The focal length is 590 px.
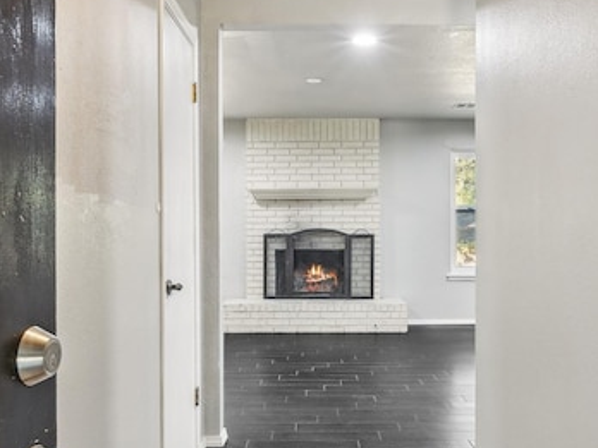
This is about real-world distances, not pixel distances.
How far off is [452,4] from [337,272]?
4222mm

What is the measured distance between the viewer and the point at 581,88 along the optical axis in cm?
132

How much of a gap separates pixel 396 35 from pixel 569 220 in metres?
2.78

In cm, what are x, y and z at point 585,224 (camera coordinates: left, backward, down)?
(-64, -130, 0)

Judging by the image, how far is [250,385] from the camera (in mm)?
4401

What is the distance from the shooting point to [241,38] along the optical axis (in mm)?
3968

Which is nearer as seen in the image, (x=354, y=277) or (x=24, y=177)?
(x=24, y=177)

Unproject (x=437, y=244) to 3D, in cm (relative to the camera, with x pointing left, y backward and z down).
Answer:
(-165, -699, 25)

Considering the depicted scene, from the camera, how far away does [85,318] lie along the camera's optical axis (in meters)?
1.49

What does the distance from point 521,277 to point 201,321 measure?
1872 mm

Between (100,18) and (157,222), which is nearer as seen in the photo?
(100,18)

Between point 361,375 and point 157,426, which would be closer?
point 157,426

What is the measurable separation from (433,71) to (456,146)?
2339mm

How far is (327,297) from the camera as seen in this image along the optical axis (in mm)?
6893

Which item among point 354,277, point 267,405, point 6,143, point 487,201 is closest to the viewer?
point 6,143

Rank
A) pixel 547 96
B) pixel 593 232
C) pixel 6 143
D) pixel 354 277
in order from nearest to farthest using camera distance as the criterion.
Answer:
1. pixel 6 143
2. pixel 593 232
3. pixel 547 96
4. pixel 354 277

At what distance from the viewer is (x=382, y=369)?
4.88 metres

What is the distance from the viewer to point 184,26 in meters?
2.69

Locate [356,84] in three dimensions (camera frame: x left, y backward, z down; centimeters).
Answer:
(-52, -528, -124)

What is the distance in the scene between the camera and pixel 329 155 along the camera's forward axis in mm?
6831

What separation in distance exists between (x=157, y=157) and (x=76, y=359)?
3.19 feet

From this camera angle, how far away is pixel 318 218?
6.96 meters

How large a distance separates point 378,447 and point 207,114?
197cm
